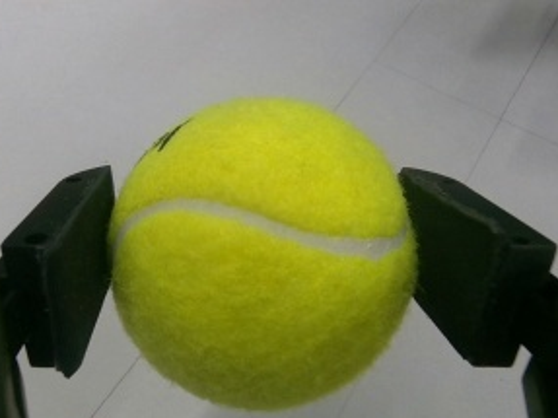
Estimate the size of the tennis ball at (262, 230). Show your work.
Real size ≈ 6.5 cm
Endpoints: (262, 100), (262, 409)
Size in the image = 409 - 100 = 309 px
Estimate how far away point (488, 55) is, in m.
0.307
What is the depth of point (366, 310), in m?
0.080
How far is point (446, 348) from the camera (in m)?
0.209
